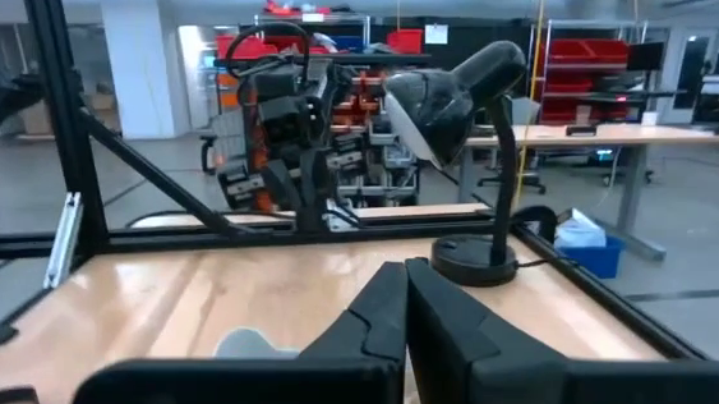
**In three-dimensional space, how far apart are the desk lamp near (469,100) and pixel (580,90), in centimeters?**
About 368.1 cm, straight-line.

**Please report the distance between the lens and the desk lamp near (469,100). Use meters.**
Somewhere near 0.464 m.

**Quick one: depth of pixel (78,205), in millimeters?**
637 mm from the camera.

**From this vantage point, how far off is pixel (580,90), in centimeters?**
Depth: 356.0 cm.

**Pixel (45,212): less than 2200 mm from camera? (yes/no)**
No.

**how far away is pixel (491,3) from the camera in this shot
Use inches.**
185.0 in or so.

